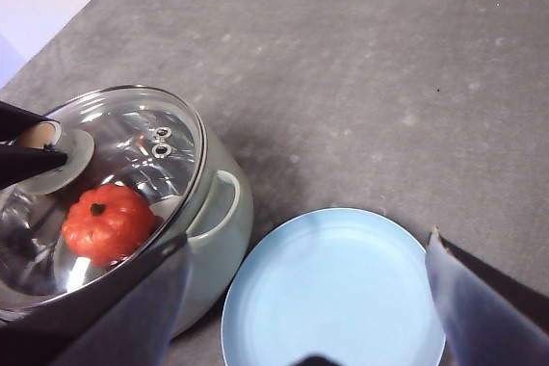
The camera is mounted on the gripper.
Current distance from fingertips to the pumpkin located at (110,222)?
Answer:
~32.5 centimeters
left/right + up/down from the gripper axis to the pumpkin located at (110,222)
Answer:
left 18.2 centimeters and down 12.6 centimeters
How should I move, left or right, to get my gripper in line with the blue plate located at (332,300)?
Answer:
right
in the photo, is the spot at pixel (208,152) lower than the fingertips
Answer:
no
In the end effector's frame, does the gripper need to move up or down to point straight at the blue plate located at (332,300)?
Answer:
down
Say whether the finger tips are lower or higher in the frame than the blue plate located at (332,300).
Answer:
higher
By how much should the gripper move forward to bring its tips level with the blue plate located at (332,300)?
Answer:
~21.3 centimeters
